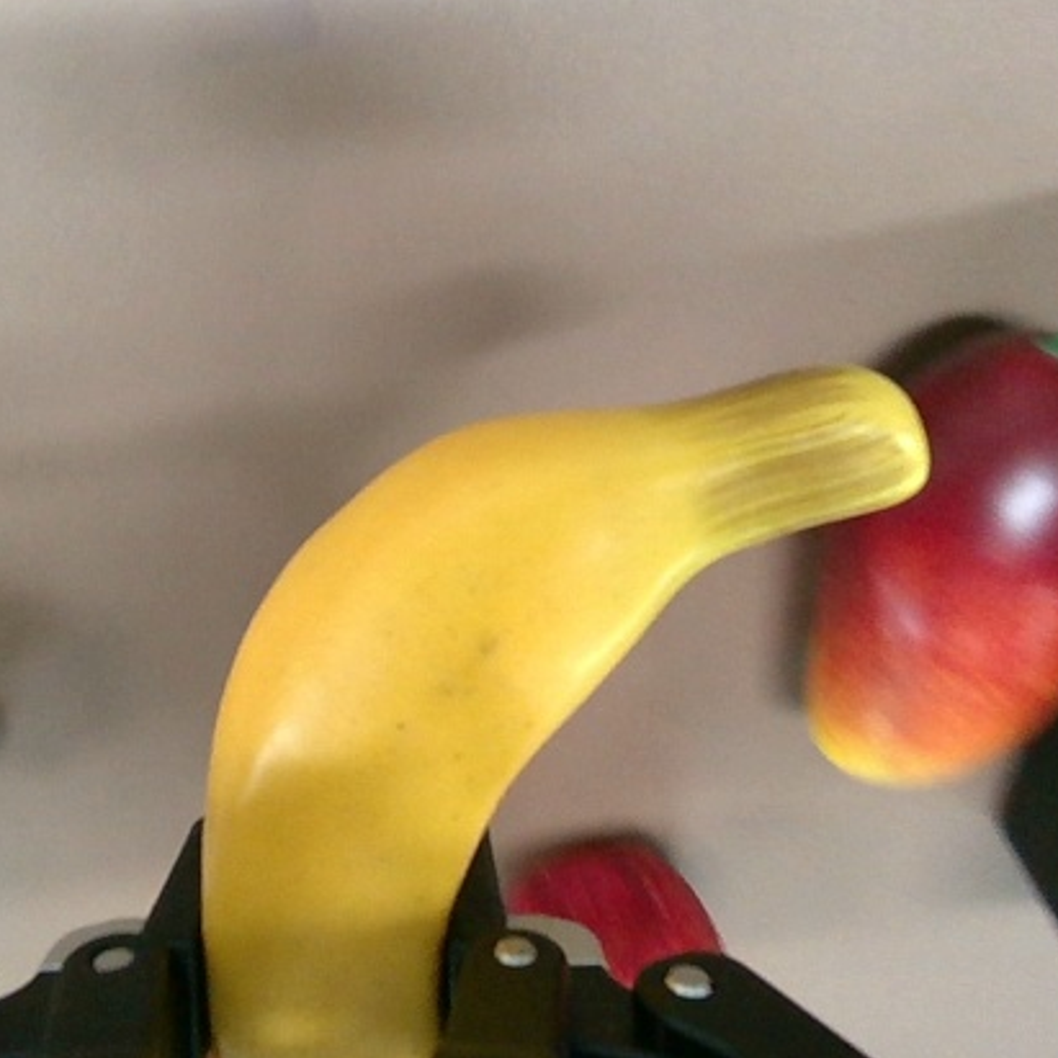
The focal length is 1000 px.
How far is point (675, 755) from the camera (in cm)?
30.1
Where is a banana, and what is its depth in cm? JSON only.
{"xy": [451, 616], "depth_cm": 11.8}
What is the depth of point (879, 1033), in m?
0.381
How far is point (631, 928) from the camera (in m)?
0.281
